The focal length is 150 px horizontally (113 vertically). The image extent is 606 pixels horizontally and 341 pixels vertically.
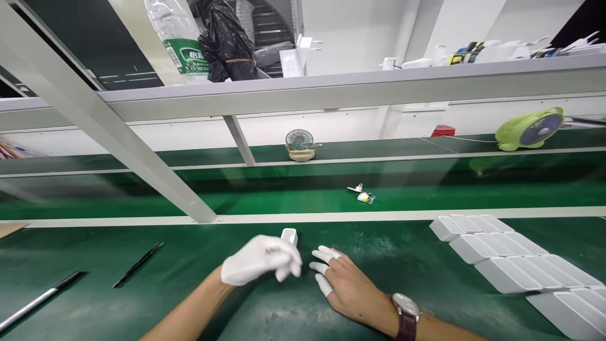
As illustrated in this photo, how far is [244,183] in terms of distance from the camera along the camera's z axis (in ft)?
2.21

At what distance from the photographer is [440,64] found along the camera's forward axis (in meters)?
0.26

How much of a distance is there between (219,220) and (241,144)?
46.7cm

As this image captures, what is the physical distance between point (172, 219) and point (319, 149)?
90.4 cm

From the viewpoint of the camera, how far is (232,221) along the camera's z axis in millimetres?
478

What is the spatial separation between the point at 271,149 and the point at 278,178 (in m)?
0.32

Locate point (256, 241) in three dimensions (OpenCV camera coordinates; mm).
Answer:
(-85, 161, 258)

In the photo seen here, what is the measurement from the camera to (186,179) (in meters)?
0.62

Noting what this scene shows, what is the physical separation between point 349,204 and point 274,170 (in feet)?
1.50

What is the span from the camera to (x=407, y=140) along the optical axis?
115.8 centimetres

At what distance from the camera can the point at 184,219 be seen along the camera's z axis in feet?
1.62

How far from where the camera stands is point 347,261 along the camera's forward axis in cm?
31.8

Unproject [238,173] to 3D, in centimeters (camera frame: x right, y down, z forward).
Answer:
(-34.9, 1.1, 77.2)

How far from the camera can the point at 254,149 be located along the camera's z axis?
95.6 centimetres

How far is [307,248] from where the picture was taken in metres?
0.37

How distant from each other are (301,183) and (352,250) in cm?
37.3

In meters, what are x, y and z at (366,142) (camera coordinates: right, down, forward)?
(0.459, -0.294, 1.124)
